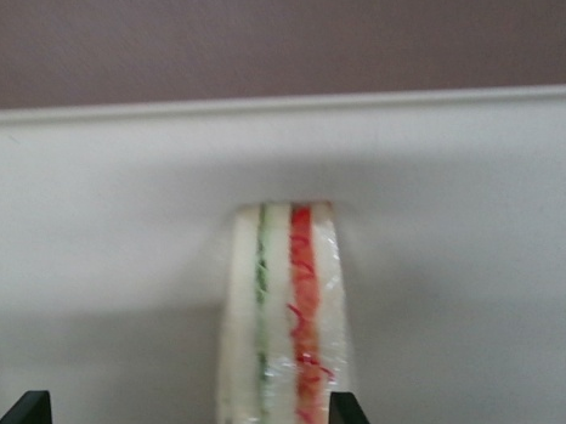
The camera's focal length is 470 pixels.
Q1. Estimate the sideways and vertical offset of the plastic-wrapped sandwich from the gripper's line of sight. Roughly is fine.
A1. 4 centimetres to the right and 1 centimetre up in the gripper's frame.

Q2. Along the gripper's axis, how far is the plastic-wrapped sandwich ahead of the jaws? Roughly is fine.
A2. Something like 4 centimetres.

